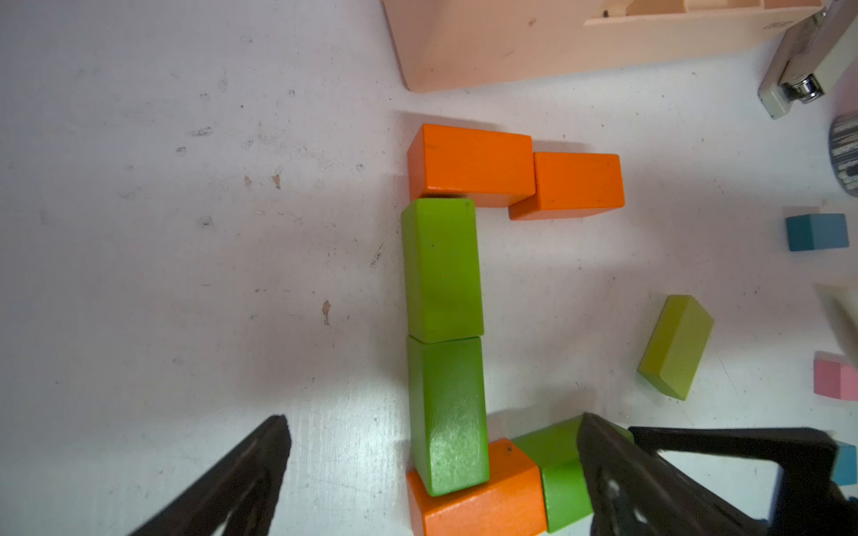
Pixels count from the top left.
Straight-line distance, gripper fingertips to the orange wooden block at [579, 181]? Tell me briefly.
About 13.5 cm straight-line.
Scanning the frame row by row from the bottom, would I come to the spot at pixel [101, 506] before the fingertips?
Yes.
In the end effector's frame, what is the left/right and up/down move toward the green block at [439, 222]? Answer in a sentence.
Move 0.4 cm to the right and 4.3 cm up.
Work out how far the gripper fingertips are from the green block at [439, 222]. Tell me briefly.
My estimate: 7.7 cm.
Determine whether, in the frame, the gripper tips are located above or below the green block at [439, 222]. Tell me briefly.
The gripper tips appear below the green block at [439, 222] in the frame.
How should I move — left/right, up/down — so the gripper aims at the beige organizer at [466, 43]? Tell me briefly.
1.6 cm to the right and 10.9 cm up.
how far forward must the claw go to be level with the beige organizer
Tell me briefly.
9.5 cm forward.
